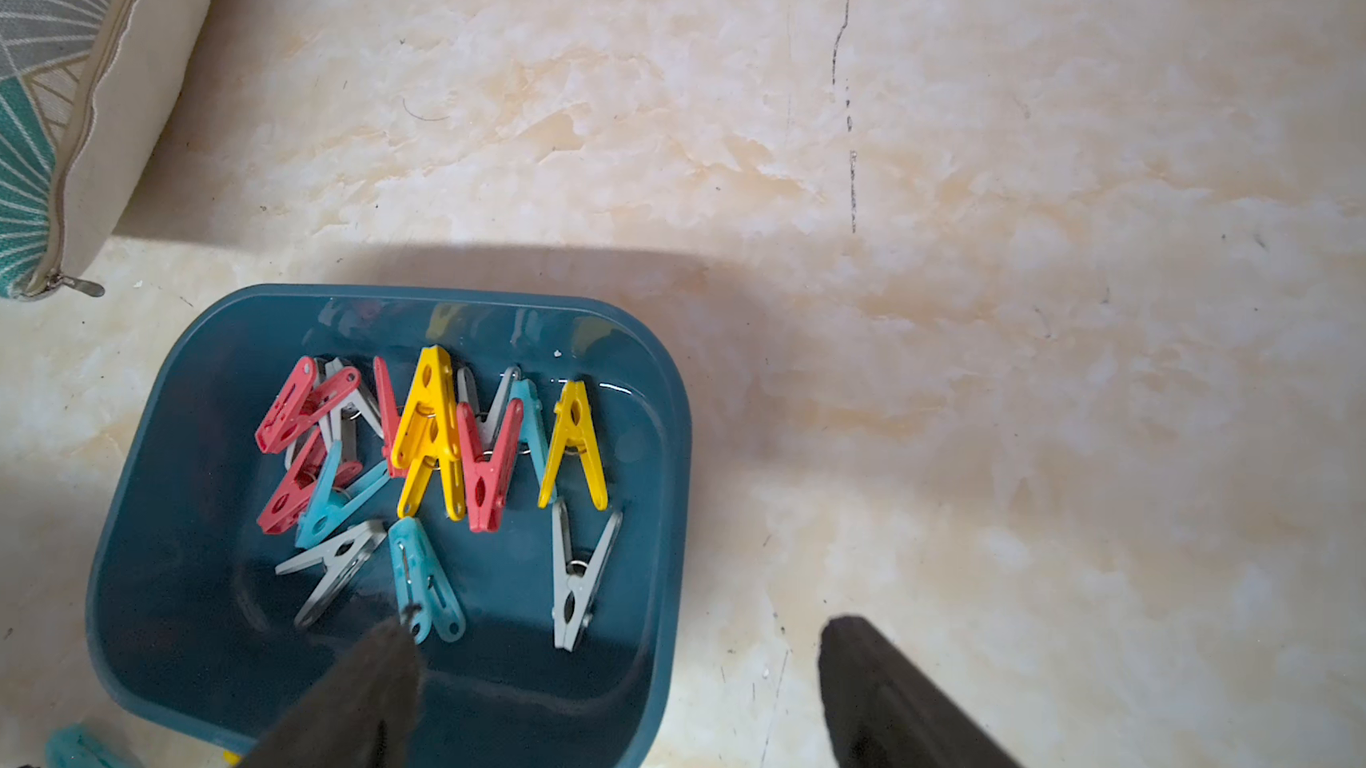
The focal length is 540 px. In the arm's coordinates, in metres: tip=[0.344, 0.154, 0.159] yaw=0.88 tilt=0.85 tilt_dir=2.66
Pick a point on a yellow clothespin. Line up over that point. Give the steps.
Yellow clothespin: at (571, 427)
Going straight down, the gripper lands at: (668, 628)
Gap right in the image ≈ -0.048 m
Gap up in the image ≈ 0.073 m
Image right, in the arm's axes = (cos(yaw), sin(yaw)) = (cos(0.88), sin(0.88)) = (0.637, 0.771)
Image up, in the arm's axes = (-sin(yaw), cos(yaw)) = (-0.771, 0.637)
Move = gap right · image right + gap up · image up = -0.048 · (0.637, 0.771) + 0.073 · (-0.771, 0.637) = (-0.087, 0.009) m
New position = tip + move = (0.344, 0.154) + (-0.087, 0.009) = (0.257, 0.163) m
Length of the move = √((-0.087)² + 0.009²) = 0.087 m
Already lined up (within 0.02 m)? 0.087 ≥ 0.02, so no
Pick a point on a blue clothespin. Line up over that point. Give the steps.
Blue clothespin: at (423, 587)
Going straight down, the gripper lands at: (668, 628)
Gap right in the image ≈ -0.114 m
Gap up in the image ≈ 0.008 m
Image right, in the arm's axes = (cos(yaw), sin(yaw)) = (cos(0.88), sin(0.88)) = (0.637, 0.771)
Image up, in the arm's axes = (-sin(yaw), cos(yaw)) = (-0.771, 0.637)
Move = gap right · image right + gap up · image up = -0.114 · (0.637, 0.771) + 0.008 · (-0.771, 0.637) = (-0.079, -0.083) m
New position = tip + move = (0.344, 0.154) + (-0.079, -0.083) = (0.265, 0.071) m
Length of the move = √((-0.079)² + (-0.083)²) = 0.115 m
Already lined up (within 0.02 m)? 0.115 ≥ 0.02, so no
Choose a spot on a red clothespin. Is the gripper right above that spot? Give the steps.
Red clothespin: at (487, 477)
Going straight down, the gripper lands at: (668, 628)
Gap right in the image ≈ -0.083 m
Gap up in the image ≈ 0.051 m
Image right, in the arm's axes = (cos(yaw), sin(yaw)) = (cos(0.88), sin(0.88)) = (0.637, 0.771)
Image up, in the arm's axes = (-sin(yaw), cos(yaw)) = (-0.771, 0.637)
Move = gap right · image right + gap up · image up = -0.083 · (0.637, 0.771) + 0.051 · (-0.771, 0.637) = (-0.092, -0.032) m
New position = tip + move = (0.344, 0.154) + (-0.092, -0.032) = (0.252, 0.122) m
Length of the move = √((-0.092)² + (-0.032)²) = 0.097 m
Lined up (within 0.02 m)? 0.097 ≥ 0.02, so no
